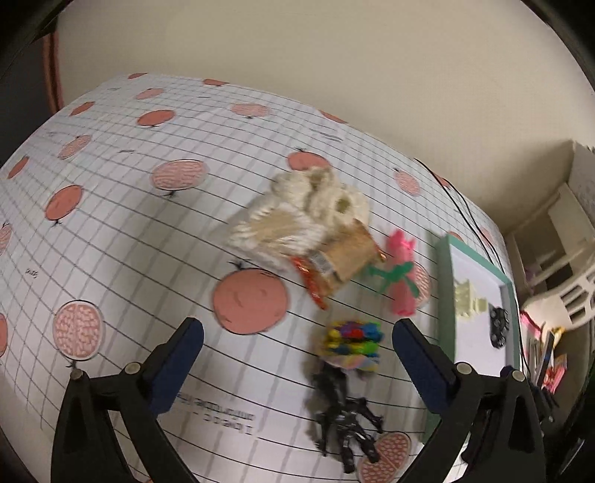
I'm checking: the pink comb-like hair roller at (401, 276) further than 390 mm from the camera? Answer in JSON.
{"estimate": false}
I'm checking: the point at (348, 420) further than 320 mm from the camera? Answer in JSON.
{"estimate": false}
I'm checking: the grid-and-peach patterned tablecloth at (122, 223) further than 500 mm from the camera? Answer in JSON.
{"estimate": false}
